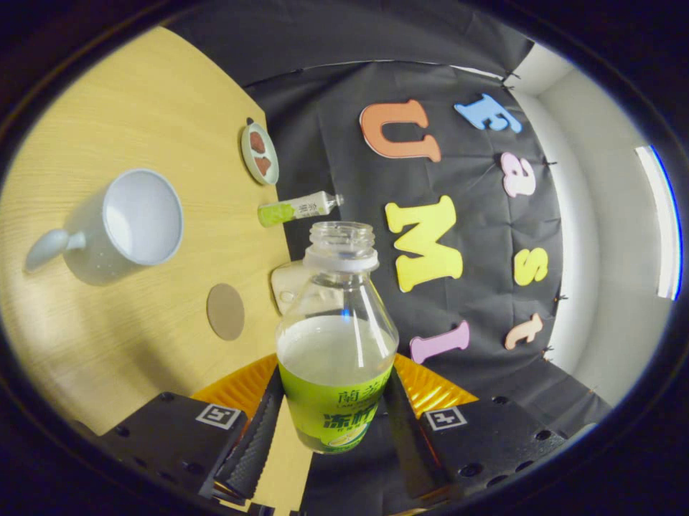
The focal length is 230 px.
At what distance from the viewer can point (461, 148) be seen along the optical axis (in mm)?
765

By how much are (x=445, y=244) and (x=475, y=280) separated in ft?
0.773

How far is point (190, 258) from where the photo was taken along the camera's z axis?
0.986 feet

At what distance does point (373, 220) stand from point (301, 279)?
38.8 centimetres

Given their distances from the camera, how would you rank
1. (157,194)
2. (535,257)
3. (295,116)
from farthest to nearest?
(535,257) → (295,116) → (157,194)

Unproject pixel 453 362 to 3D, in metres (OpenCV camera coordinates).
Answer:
(0.523, 0.565, 0.896)

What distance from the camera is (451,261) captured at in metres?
0.845

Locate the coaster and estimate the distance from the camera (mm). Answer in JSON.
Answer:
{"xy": [225, 311], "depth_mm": 360}

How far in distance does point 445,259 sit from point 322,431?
0.853 m

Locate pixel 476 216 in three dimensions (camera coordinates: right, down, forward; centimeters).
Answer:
(53.5, -19.4, 81.6)

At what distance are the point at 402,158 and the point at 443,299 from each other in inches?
25.63

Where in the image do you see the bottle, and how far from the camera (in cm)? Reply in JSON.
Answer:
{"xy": [336, 337], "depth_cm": 9.3}

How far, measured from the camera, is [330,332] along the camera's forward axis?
0.093 m

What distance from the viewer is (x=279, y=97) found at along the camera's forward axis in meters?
0.660

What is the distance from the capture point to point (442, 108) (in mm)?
718

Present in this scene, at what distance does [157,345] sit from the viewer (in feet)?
0.605

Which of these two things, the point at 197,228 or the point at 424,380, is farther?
the point at 197,228

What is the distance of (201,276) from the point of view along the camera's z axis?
320 millimetres

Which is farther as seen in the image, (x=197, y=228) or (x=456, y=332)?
(x=456, y=332)
